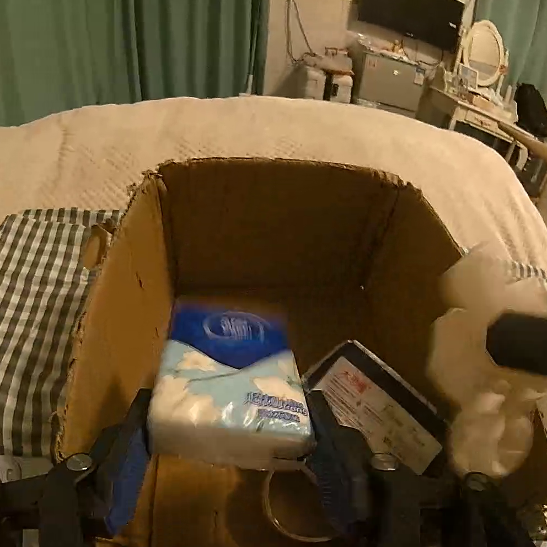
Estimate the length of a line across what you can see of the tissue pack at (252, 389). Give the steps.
True span ≈ 4.6 cm
Endpoints: (158, 374), (305, 398)
Span in the image = √((305 − 158)² + (398 − 374)²) = 149 px
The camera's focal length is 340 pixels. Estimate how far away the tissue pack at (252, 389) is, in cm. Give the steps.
Depth = focal length × true span / span in the image = 340 × 4.6 / 149 = 10.5 cm
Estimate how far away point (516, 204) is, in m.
0.46
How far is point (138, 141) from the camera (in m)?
0.45
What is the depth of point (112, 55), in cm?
156.1
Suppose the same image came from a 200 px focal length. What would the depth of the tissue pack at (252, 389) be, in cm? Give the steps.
Depth = focal length × true span / span in the image = 200 × 4.6 / 149 = 6.2 cm
